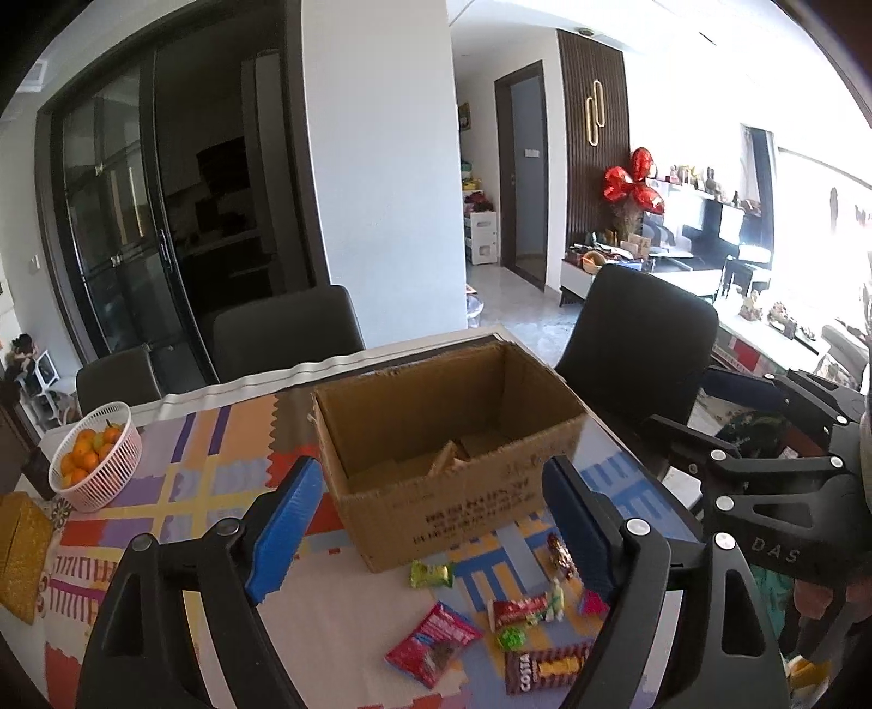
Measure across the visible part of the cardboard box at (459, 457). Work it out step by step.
Real span ≈ 19.7 cm
Endpoints: (428, 359), (484, 533)
Apparent span = sqrt((484 - 428)^2 + (533 - 359)^2) = 183 px
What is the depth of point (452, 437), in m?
0.437
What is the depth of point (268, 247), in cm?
141.0
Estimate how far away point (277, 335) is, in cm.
73.6
